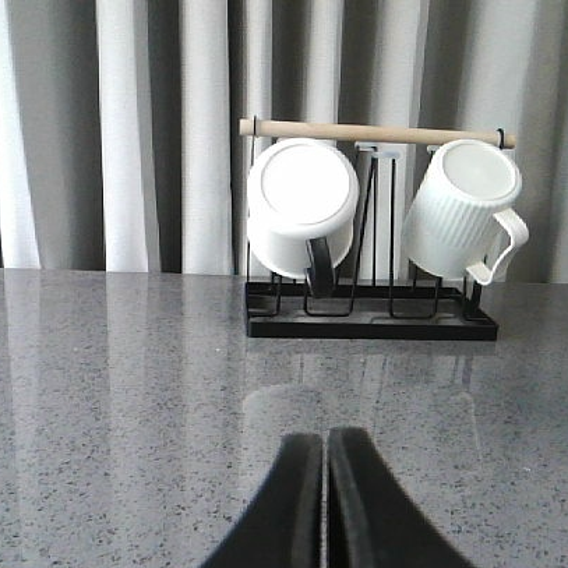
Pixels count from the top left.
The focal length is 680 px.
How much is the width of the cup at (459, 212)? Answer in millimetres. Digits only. 98
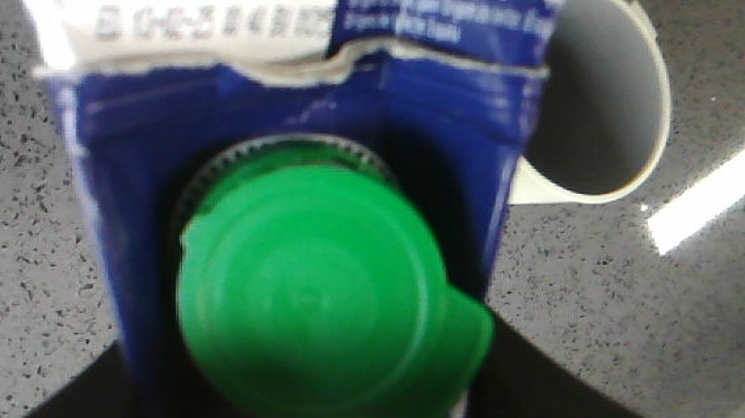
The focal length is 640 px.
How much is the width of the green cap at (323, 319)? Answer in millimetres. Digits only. 39
